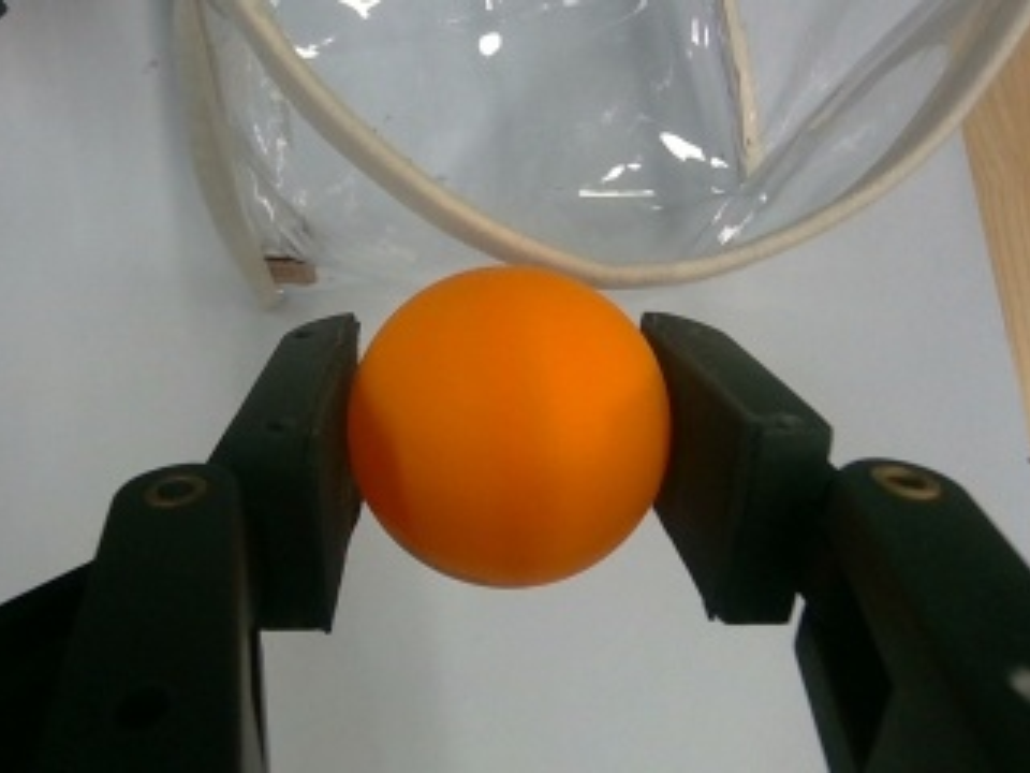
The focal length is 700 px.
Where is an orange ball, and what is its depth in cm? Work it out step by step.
Position in the image: (510, 400)
Edge pixels: (508, 268), (508, 584)
Size in the image = 584 − 268 = 316 px
Actual size ≈ 4.2 cm
Depth = focal length × actual size ÷ size in the image = 700 × 4.2 ÷ 316 = 9.3 cm
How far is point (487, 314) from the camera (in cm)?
9.1
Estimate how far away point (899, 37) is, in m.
0.32
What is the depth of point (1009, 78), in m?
0.34
